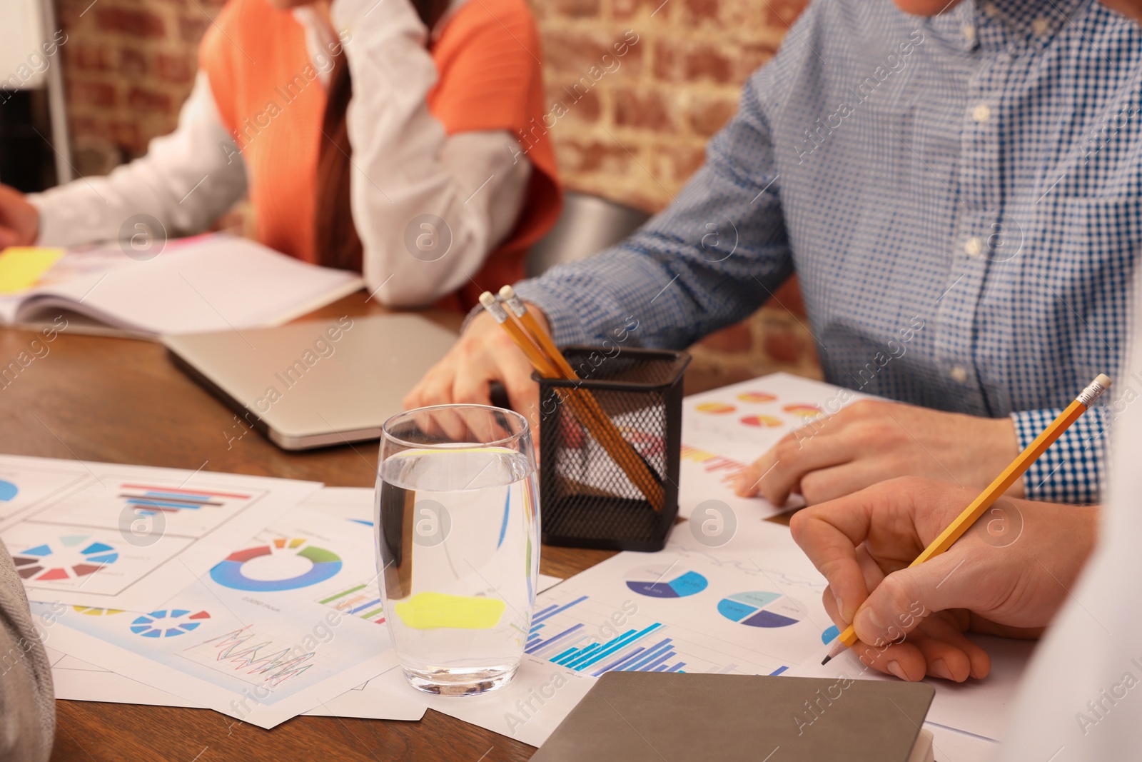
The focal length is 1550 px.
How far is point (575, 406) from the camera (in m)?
0.912
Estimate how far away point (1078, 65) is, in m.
1.158
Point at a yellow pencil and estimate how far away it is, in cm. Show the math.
Position in the image: (997, 488)
Edges: (821, 662), (1109, 378)
Apparent size = √((1109 - 821)² + (662 - 378)²) = 404 px
Real size ≈ 20.5 cm
Depth = focal length · real size / apparent size = 1550 · 20.5 / 404 = 78.7 cm
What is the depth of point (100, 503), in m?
0.975
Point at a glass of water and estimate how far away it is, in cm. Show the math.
Position in the image: (458, 544)
Edges: (456, 405), (460, 695)
Apparent size = √((460 - 456)² + (695 - 405)²) = 290 px
Real size ≈ 14.2 cm
Depth = focal length · real size / apparent size = 1550 · 14.2 / 290 = 75.9 cm
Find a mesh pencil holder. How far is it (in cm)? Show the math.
Position in the image: (592, 460)
Edges: (599, 548), (624, 348)
Apparent size = √((624 - 599)² + (548 - 348)²) = 202 px
Real size ≈ 11.9 cm
Depth = focal length · real size / apparent size = 1550 · 11.9 / 202 = 91.3 cm
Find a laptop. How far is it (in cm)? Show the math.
Position in the image: (314, 373)
Edges: (182, 369), (447, 351)
Apparent size = √((447 - 182)² + (369 - 351)²) = 266 px
Real size ≈ 20.2 cm
Depth = focal length · real size / apparent size = 1550 · 20.2 / 266 = 117.7 cm
